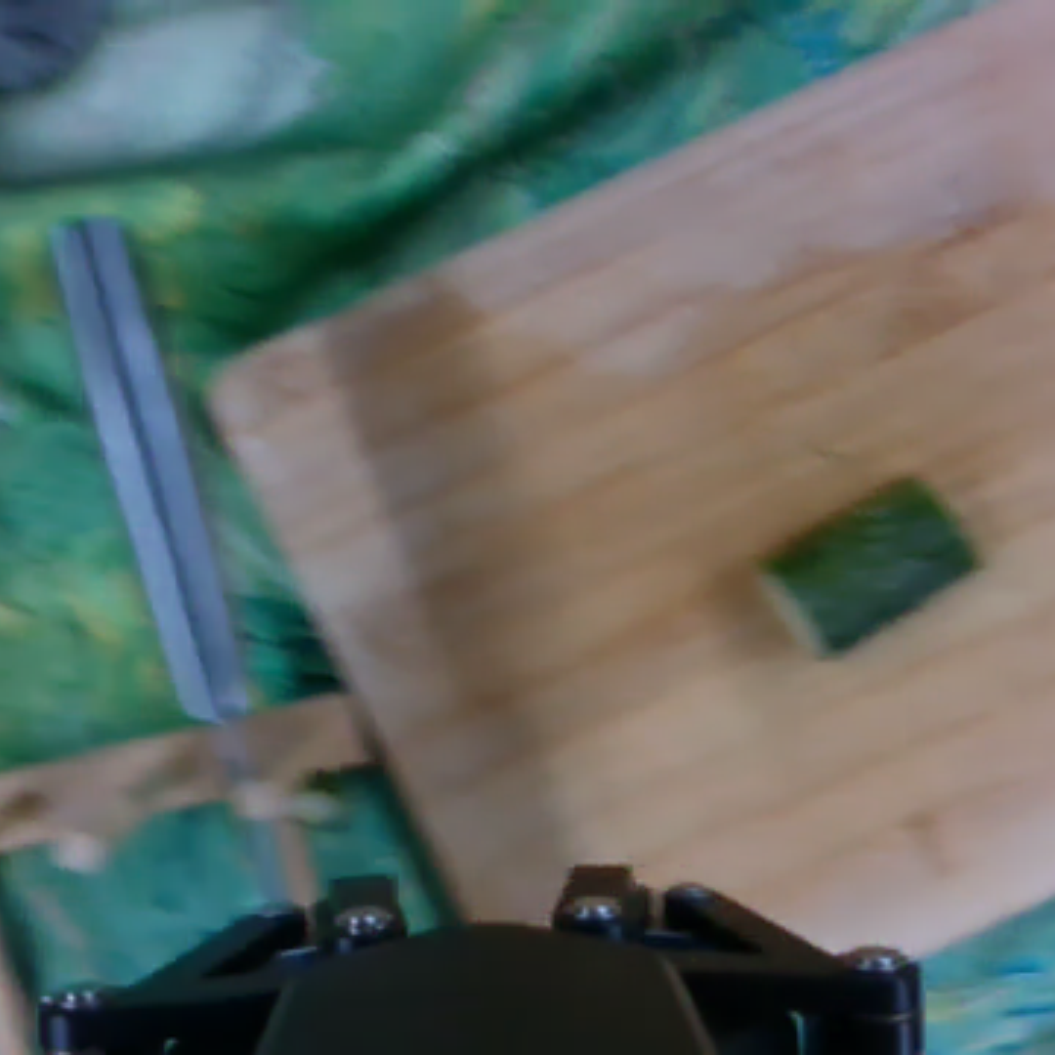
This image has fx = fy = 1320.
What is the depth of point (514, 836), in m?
0.384
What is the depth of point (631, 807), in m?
0.383
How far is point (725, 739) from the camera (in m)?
0.382
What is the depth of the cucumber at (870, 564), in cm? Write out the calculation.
True size ≈ 5.3 cm
Edge pixels: (783, 617), (951, 516)
Size in pixels = sqrt((951 - 783)^2 + (617 - 516)^2) = 196 px
Distance from the camera = focal length * true size / size in pixels = 1320 * 5.3 / 196 = 35.7 cm
